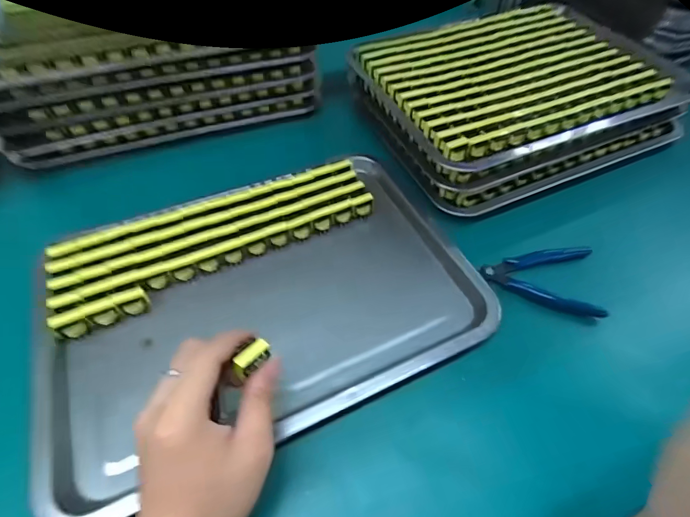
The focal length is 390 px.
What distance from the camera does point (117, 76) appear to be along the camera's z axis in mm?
440

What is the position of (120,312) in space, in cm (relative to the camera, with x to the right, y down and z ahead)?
(-20.2, 4.9, 35.5)

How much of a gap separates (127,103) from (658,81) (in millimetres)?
639

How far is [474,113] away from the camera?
43.6 cm

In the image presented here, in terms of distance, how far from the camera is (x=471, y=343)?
0.33 meters

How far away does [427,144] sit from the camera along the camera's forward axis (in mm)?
424

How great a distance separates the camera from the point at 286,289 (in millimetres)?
405

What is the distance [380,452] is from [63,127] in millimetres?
490

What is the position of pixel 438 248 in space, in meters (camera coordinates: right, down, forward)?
(0.097, -0.010, 0.395)

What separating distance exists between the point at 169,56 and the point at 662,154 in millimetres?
832

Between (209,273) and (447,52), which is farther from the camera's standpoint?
(447,52)

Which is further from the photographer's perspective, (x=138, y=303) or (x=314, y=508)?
(x=138, y=303)

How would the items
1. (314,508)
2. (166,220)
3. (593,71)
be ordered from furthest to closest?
1. (593,71)
2. (166,220)
3. (314,508)

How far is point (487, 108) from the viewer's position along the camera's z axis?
0.44 m

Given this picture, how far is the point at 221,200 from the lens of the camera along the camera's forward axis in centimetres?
42.2

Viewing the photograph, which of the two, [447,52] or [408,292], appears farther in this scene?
[447,52]

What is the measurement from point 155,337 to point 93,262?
3.66 inches

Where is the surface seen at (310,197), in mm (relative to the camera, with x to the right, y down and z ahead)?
(-37, -67, 424)

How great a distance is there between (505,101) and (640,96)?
0.560ft

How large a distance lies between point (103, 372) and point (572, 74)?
608mm

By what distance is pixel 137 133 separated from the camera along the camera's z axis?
49.6 cm

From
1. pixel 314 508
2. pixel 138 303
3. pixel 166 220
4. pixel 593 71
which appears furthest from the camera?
pixel 593 71

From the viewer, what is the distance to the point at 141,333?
0.37 meters
